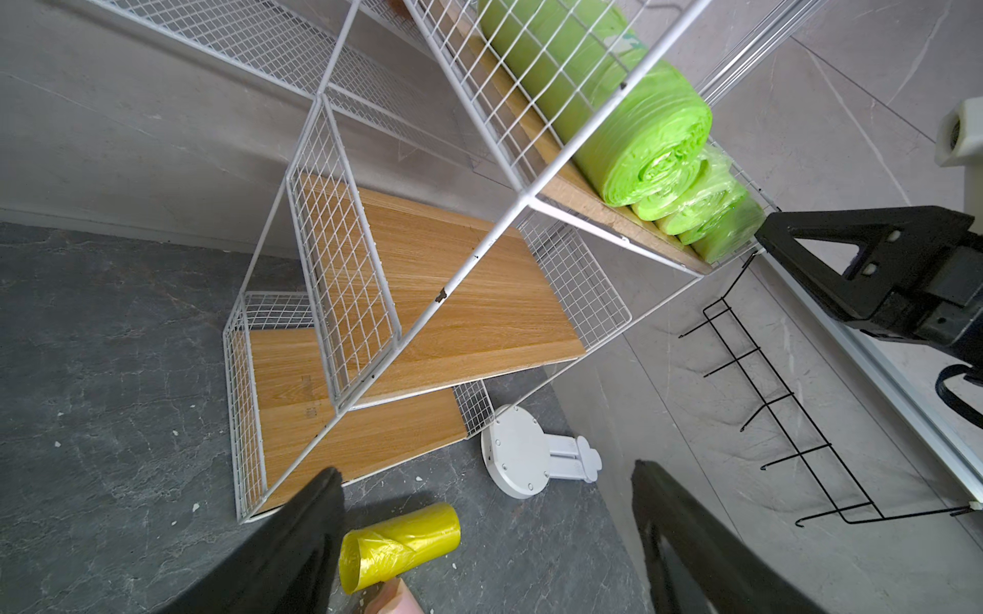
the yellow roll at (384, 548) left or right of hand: left
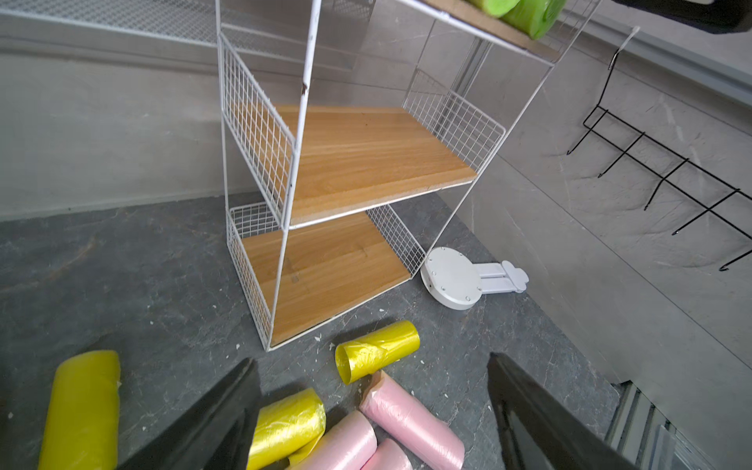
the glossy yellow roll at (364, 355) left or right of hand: left
